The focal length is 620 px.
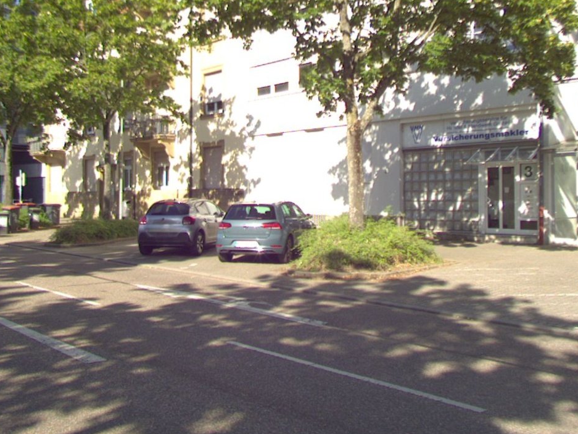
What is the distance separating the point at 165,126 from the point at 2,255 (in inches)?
532

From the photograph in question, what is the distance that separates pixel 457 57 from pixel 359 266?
486 centimetres

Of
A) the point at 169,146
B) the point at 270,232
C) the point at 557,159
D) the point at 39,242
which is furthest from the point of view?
the point at 169,146

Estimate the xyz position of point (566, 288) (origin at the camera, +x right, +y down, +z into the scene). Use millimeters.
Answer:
(4706, 1169, 10772)

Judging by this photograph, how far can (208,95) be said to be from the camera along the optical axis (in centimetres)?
2855

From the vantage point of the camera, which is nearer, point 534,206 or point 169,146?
point 534,206

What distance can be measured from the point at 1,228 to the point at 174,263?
43.7ft

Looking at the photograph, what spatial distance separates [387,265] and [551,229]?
7.16m

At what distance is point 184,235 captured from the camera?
1574 centimetres

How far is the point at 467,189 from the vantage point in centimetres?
1949

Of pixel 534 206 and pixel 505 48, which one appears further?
pixel 534 206

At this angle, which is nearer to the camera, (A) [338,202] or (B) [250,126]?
(A) [338,202]

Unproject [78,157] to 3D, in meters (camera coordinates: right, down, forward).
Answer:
(-13.17, -3.61, 37.75)

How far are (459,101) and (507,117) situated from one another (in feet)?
5.16

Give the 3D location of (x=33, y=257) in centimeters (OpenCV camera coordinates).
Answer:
(-702, 109, 1666)

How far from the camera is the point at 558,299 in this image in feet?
32.5

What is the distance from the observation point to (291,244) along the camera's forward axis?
1459cm

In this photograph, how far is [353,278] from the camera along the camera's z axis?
1207 cm

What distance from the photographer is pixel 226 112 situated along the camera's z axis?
27.3m

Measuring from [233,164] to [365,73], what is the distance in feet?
46.5

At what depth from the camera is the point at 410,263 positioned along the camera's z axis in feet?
43.8

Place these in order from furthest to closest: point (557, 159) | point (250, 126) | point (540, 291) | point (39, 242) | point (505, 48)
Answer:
point (250, 126), point (39, 242), point (557, 159), point (505, 48), point (540, 291)

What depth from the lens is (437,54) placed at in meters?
13.6
